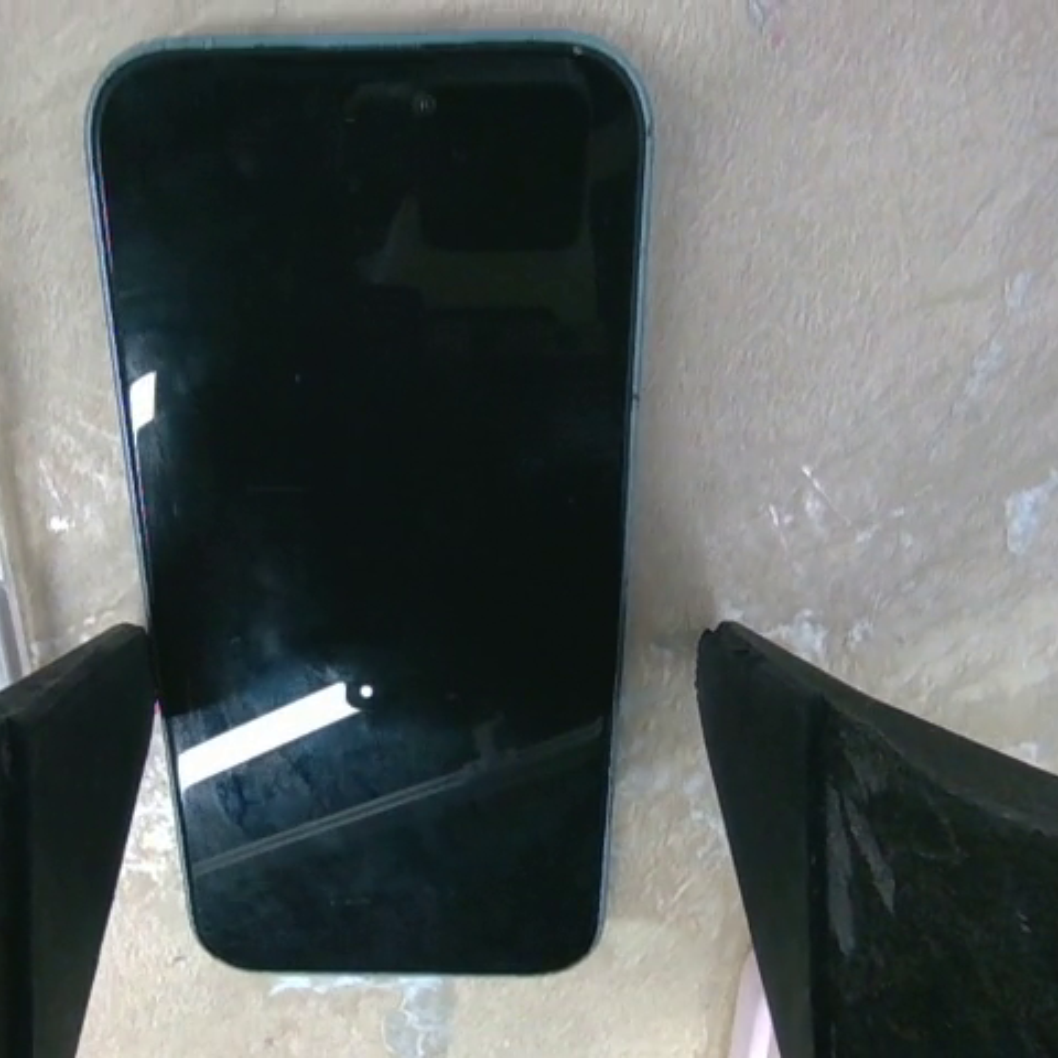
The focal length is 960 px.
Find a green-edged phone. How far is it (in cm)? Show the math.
Location: (375, 486)
Endpoints: (135, 504), (627, 504)
Size in pixels = 627 - 135 = 492 px
True size ~ 7.1 cm
Distance from the camera = focal length * true size / size in pixels = 960 * 7.1 / 492 = 13.9 cm
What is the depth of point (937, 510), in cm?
14.5
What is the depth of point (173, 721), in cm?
15.1
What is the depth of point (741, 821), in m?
0.130
